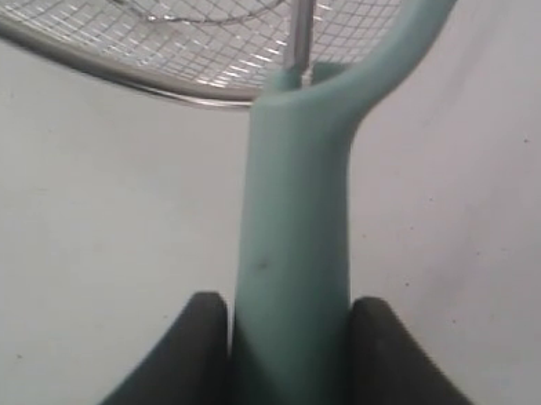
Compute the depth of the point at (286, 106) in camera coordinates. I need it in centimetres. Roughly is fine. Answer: 11 centimetres
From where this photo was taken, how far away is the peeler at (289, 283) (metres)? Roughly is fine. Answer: 0.11 metres
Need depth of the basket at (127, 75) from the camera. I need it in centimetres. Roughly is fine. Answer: 20 centimetres
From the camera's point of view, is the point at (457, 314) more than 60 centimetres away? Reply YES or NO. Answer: NO
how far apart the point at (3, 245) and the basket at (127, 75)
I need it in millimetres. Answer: 91 millimetres
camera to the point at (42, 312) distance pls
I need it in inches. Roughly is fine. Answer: 10 inches
